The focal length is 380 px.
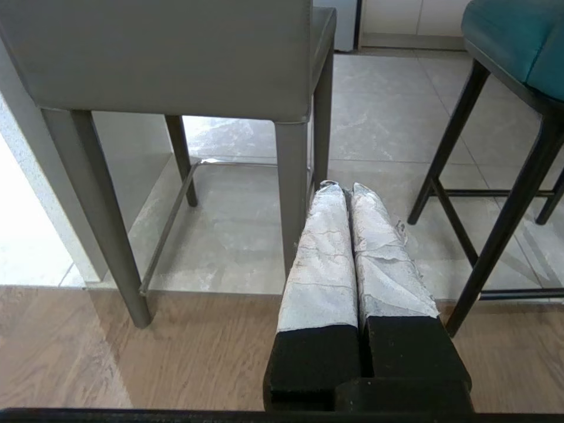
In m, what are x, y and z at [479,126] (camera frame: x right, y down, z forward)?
(0.817, -0.352, 1.524)

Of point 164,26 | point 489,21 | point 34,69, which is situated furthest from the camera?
point 489,21

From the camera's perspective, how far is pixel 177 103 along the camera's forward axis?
19.54 inches

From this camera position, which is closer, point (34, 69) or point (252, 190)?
point (34, 69)

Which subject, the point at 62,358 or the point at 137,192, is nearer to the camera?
the point at 62,358

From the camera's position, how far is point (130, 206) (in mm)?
1103

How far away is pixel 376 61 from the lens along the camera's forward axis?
2084mm

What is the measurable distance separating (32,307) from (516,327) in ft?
3.663

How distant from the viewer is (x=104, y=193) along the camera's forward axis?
634 mm

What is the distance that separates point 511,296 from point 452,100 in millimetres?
1232

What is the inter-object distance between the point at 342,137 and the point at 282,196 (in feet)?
3.229

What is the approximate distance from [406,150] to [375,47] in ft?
3.630

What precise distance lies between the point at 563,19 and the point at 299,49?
1.126 ft

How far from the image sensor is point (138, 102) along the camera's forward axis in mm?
503

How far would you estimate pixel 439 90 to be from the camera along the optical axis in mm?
1798

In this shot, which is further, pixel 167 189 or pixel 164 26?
pixel 167 189

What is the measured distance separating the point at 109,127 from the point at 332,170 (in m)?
0.698

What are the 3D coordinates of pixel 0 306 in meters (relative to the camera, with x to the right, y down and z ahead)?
(-0.647, 0.221, 0.927)

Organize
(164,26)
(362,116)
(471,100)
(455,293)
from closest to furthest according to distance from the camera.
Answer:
(164,26), (471,100), (455,293), (362,116)

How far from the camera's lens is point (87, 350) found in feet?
2.735

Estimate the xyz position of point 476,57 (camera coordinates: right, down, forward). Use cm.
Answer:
(36.3, -28.8, 68.7)

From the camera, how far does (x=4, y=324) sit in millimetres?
892

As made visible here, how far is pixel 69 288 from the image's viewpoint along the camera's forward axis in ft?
3.139
